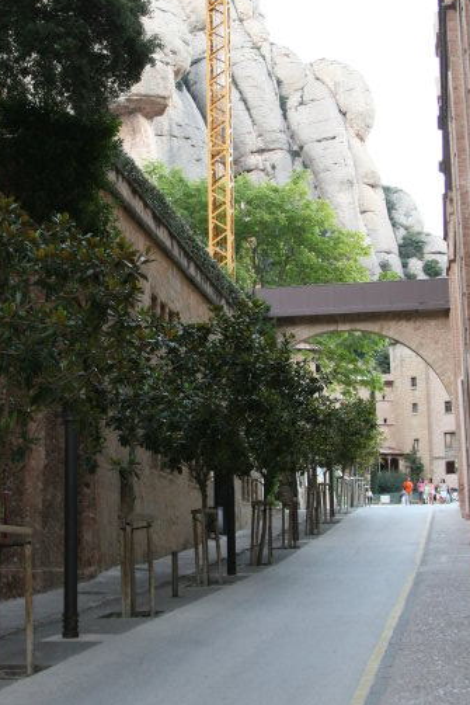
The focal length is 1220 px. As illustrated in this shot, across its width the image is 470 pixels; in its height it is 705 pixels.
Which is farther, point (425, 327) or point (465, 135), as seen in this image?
point (425, 327)

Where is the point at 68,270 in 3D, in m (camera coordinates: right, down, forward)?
(-1.92, -0.94, 13.96)

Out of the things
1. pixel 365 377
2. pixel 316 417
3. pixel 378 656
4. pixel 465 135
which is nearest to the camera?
pixel 378 656

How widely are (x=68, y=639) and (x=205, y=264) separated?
22914mm

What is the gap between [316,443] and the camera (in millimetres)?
30657

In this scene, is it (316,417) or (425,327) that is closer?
(316,417)

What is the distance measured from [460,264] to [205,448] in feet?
26.7

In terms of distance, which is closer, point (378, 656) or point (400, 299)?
point (378, 656)

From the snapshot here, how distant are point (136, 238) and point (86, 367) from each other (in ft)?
46.6

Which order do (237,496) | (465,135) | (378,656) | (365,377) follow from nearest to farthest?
(378,656), (465,135), (237,496), (365,377)

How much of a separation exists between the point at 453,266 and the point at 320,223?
827 inches

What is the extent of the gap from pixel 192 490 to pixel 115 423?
14925 millimetres

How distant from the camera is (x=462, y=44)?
2117cm

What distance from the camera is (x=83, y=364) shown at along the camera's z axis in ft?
47.8

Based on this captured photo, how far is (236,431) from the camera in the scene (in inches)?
849

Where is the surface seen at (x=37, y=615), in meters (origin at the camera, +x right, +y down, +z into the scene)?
(-2.92, 3.88, 18.14)

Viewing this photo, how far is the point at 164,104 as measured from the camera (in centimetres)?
7549

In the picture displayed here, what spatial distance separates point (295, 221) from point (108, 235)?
37.2 metres

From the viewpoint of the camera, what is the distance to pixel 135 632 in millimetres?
15302

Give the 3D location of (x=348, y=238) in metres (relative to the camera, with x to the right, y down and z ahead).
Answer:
(5.64, -5.68, 60.58)

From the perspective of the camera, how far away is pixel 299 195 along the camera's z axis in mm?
59728

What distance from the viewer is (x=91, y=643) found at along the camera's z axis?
1452cm

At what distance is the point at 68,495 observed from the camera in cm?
1552
